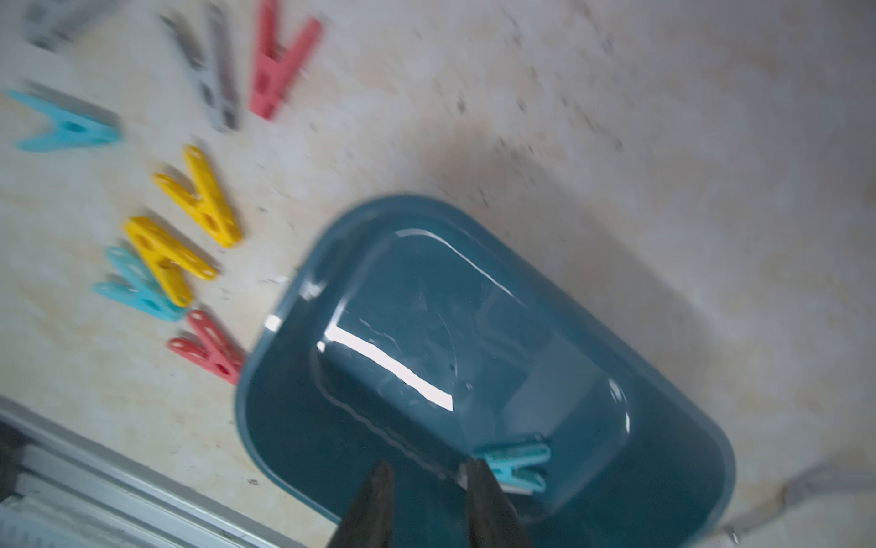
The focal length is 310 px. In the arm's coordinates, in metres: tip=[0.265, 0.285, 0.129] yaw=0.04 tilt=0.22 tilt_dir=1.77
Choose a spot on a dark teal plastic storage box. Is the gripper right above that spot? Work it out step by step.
Dark teal plastic storage box: pixel (427, 304)
Spot straight below the gripper: (440, 323)
Gap right in the picture ≈ -0.009 m
Gap up in the picture ≈ 0.011 m
Picture right, in the arm's axes = (cos(yaw), sin(yaw)) = (cos(0.04), sin(0.04)) = (0.999, 0.040)
Picture up, in the arm's axes = (-sin(yaw), cos(yaw)) = (-0.040, 0.999)
Move = gap right × picture right + gap up × picture up = -0.009 × (0.999, 0.040) + 0.011 × (-0.040, 0.999) = (-0.009, 0.011) m
New position = tip + move = (0.265, 0.285) + (-0.009, 0.011) = (0.256, 0.296) m
Distance to move = √((-0.009)² + 0.011²) = 0.014 m
Lined up (within 0.02 m)? 0.014 < 0.02, so yes
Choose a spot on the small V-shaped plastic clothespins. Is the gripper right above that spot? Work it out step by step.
Small V-shaped plastic clothespins: pixel (211, 216)
Spot straight below the gripper: (440, 323)
Gap right in the picture ≈ -0.141 m
Gap up in the picture ≈ 0.065 m
Picture right, in the arm's axes = (cos(yaw), sin(yaw)) = (cos(0.04), sin(0.04)) = (0.999, 0.040)
Picture up, in the arm's axes = (-sin(yaw), cos(yaw)) = (-0.040, 0.999)
Move = gap right × picture right + gap up × picture up = -0.141 × (0.999, 0.040) + 0.065 × (-0.040, 0.999) = (-0.143, 0.059) m
New position = tip + move = (0.265, 0.285) + (-0.143, 0.059) = (0.122, 0.344) m
Distance to move = √((-0.143)² + 0.059²) = 0.155 m
Lined up (within 0.02 m)? 0.155 ≥ 0.02, so no
